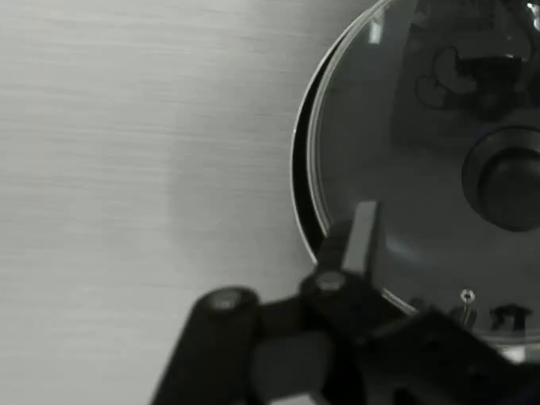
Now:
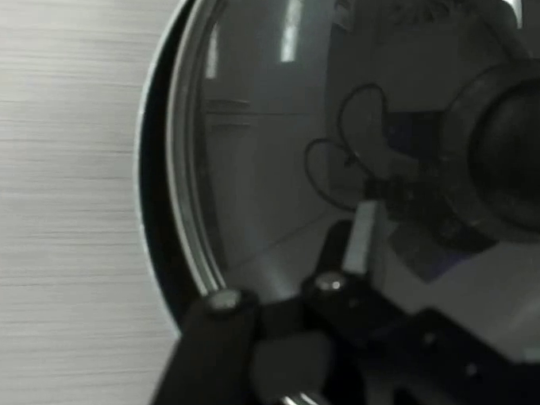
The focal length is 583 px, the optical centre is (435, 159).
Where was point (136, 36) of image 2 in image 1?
[271, 34]
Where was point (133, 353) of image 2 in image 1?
[267, 240]
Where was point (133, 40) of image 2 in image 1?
[269, 38]
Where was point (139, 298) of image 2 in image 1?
[271, 208]
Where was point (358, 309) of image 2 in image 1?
on the gripper
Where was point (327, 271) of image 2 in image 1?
on the gripper
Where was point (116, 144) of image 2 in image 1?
[257, 108]
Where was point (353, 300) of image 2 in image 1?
on the gripper
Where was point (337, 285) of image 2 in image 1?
on the gripper
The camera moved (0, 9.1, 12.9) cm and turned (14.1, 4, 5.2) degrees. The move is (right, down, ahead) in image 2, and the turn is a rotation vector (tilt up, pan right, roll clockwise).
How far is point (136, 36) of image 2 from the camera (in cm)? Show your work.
Match in image 1: (271, 34)
Lens distortion: small
Without the rotation = (271, 34) rotated by (-14.1, -4, -5.2) degrees = (225, 195)
Parallax in y = 195 - 36 = 159 px
Pixels from centre = 195 - 159 = 36 px
Depth = (focal length × move down - pixels from centre × move ahead) / parallax = (583 × 9.1 - 36 × 12.9) / 159 = (5305.3 - 464.4) / 159 = 4840.9 / 159 = 30.4 cm
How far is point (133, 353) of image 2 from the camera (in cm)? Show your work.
Match in image 1: (267, 240)
Lens distortion: small
Without the rotation = (267, 240) rotated by (-14.1, -4, -5.2) degrees = (224, 417)
Parallax in x = 224 - 133 = 91 px
Pixels from centre = 224 - 435 = -211 px
Depth = (focal length × move right - pixels from centre × move ahead) / parallax = (583 × 0 - (-211) × 12.9) / 91 = (0 - (-2721.9)) / 91 = 2721.9 / 91 = 29.9 cm
